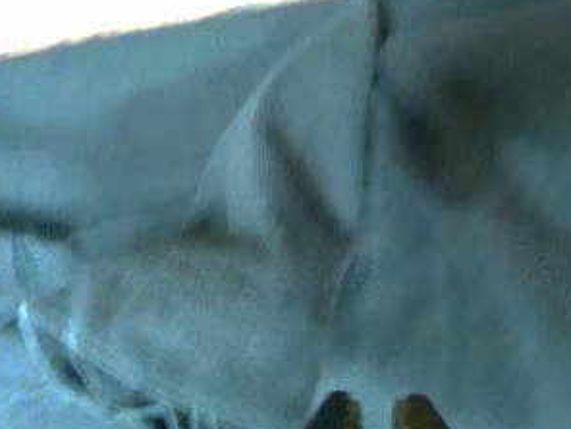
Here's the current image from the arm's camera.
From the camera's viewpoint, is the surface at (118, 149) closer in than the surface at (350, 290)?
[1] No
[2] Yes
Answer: 1
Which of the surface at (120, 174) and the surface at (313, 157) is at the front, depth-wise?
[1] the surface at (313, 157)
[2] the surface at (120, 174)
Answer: 1
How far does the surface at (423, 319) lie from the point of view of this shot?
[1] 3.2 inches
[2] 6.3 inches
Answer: 2
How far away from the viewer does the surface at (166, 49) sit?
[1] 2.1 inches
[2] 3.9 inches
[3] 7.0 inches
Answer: 3
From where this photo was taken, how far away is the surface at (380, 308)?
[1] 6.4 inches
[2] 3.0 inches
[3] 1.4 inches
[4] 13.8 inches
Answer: 1
